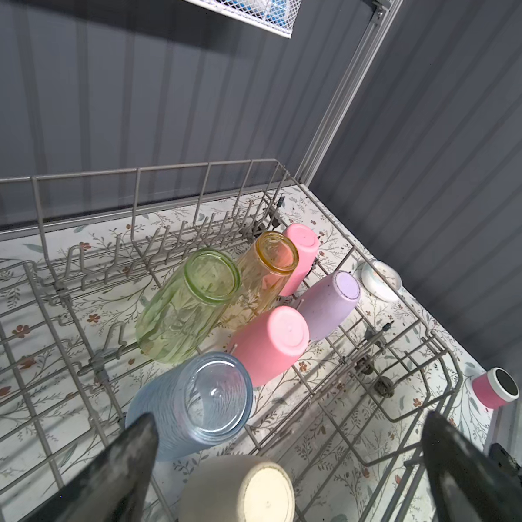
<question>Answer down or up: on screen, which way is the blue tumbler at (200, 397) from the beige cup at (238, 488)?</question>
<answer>up</answer>
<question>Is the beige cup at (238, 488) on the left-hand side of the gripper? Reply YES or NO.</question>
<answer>YES</answer>
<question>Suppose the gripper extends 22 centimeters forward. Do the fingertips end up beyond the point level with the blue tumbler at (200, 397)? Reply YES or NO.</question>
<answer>YES</answer>
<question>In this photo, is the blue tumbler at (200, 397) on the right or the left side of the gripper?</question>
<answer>left</answer>
